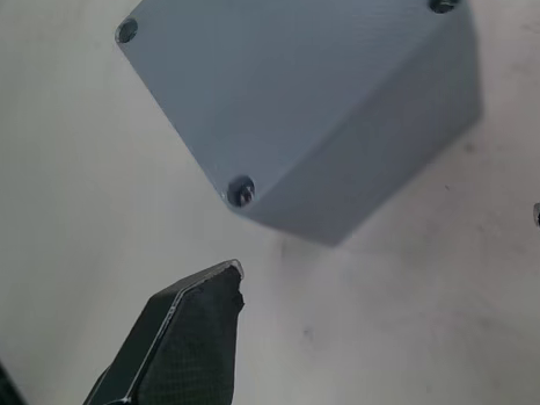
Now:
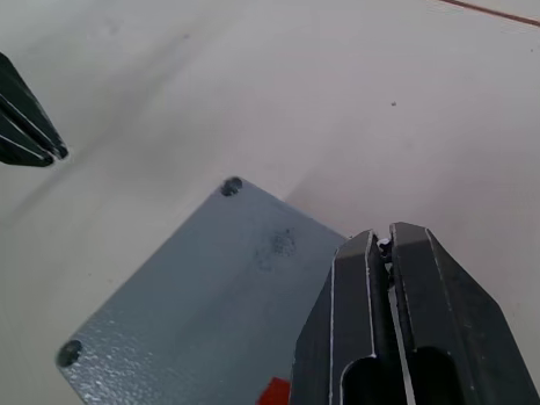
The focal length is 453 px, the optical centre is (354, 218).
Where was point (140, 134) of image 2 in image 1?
out of view
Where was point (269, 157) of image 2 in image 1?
out of view
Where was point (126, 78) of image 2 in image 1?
out of view
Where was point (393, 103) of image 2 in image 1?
out of view
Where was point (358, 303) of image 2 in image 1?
on the gripper
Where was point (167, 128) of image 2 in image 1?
out of view
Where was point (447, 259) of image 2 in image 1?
on the gripper
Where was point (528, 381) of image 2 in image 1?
on the gripper
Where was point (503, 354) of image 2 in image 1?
on the gripper
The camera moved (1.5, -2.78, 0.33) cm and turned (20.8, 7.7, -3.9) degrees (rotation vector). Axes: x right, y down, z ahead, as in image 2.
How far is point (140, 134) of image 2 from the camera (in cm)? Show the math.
Match in image 1: out of view, so can't triangulate
Estimated depth ≈ 24.6 cm
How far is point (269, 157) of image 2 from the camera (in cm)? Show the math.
Match in image 1: out of view, so can't triangulate
Estimated depth ≈ 22.5 cm
